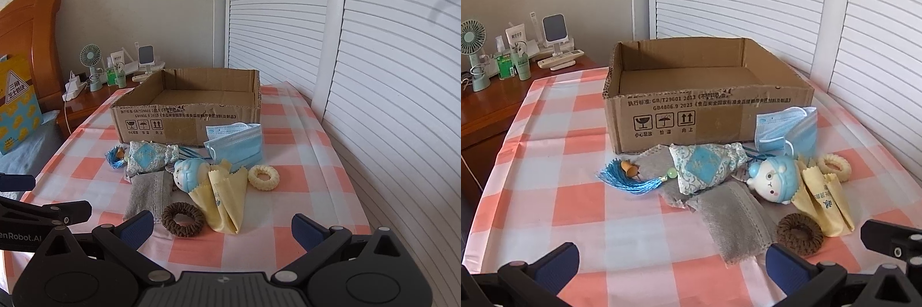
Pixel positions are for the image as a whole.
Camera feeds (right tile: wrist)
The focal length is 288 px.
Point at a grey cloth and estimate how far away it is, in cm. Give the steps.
Location: (733, 221)
Endpoints: (714, 187), (758, 255)
Apparent span = √((758 − 714)² + (255 − 187)²) = 81 px
True span ≈ 7.5 cm
Distance from the camera = focal length × true span ÷ apparent span = 288 × 7.5 ÷ 81 = 26.7 cm
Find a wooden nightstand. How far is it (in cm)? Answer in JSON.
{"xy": [483, 112], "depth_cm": 55.9}
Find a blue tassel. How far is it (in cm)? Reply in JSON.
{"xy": [629, 180], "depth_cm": 30.7}
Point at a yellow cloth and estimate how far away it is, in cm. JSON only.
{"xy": [823, 204], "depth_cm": 25.1}
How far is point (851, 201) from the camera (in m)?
0.28
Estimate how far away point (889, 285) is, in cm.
6.9
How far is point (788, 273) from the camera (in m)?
0.11
